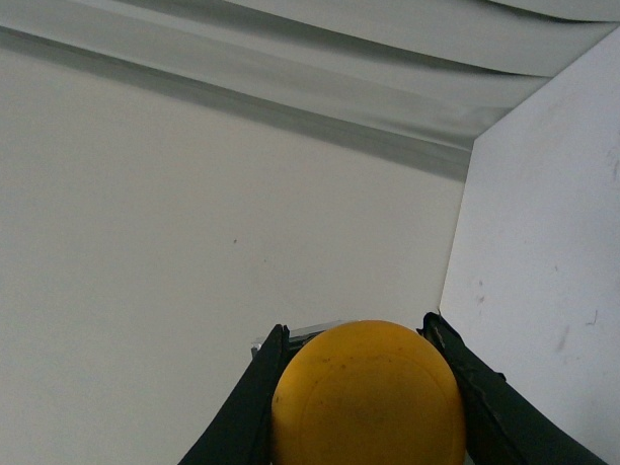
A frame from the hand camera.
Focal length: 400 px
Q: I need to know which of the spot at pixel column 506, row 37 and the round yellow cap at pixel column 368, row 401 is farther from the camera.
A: spot at pixel column 506, row 37
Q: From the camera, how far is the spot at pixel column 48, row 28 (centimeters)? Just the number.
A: 67.8
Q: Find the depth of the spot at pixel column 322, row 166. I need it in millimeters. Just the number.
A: 799
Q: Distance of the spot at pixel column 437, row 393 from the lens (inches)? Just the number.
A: 2.8
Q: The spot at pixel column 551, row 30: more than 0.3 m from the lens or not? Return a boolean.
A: true
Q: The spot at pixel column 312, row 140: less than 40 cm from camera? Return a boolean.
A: false
